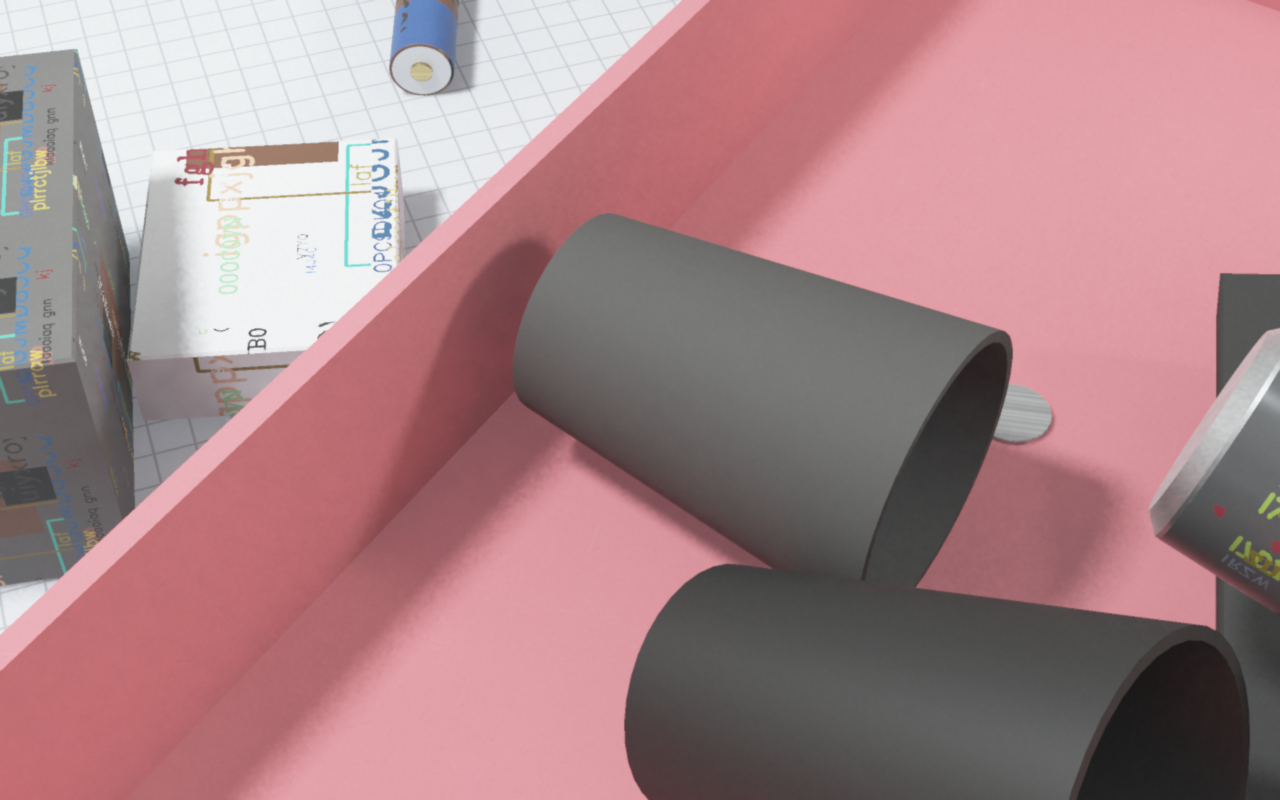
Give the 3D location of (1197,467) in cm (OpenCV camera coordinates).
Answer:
(11.2, 1.4, 39.4)

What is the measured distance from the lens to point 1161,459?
532mm

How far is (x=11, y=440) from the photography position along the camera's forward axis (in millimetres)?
467

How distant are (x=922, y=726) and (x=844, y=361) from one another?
0.11 metres

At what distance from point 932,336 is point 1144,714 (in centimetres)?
9.8

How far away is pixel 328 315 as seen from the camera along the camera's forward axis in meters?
0.54

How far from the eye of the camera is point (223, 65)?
65.3 centimetres

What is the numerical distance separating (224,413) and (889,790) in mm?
246

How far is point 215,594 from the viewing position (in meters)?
0.46

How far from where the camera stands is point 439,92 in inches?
25.34

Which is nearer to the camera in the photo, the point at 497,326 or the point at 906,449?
the point at 906,449

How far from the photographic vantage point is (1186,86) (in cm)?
64.3

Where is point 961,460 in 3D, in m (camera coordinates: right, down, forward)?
(0.083, 0.016, 0.509)

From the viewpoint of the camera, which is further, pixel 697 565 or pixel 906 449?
pixel 697 565

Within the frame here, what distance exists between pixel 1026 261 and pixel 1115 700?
0.25m

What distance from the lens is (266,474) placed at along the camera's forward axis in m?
0.45

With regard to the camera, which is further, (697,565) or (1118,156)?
(1118,156)
